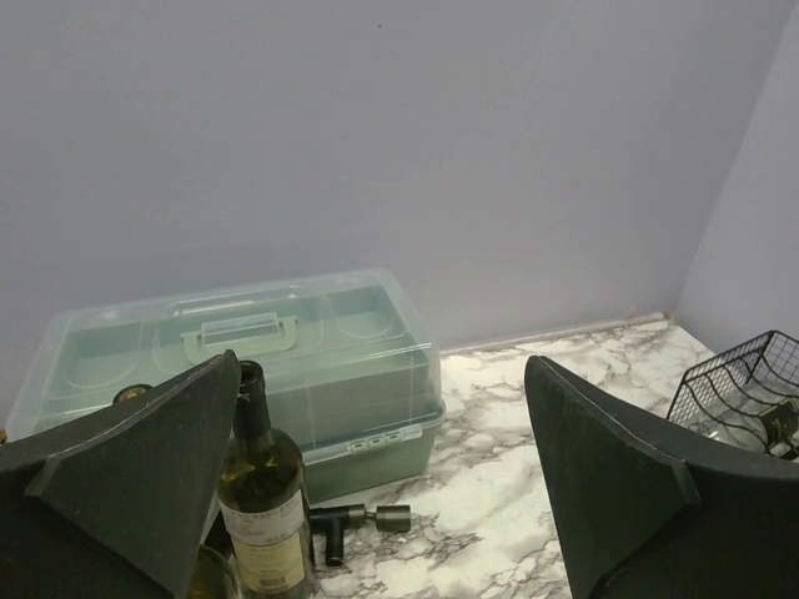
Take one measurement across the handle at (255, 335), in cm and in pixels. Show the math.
Actual span ≈ 11.5 cm
Opposite edges: (183, 346), (296, 329)
Span in pixels = sqrt((296 - 183)^2 + (346 - 329)^2) = 114 px
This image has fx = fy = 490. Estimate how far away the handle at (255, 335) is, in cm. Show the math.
Depth = focal length * actual span / span in pixels = 490 * 11.5 / 114 = 49.4 cm
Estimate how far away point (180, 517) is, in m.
0.11
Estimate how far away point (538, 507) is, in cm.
59.5
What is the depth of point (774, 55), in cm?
74.6
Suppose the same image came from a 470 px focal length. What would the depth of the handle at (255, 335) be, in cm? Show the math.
Depth = focal length * actual span / span in pixels = 470 * 11.5 / 114 = 47.4 cm
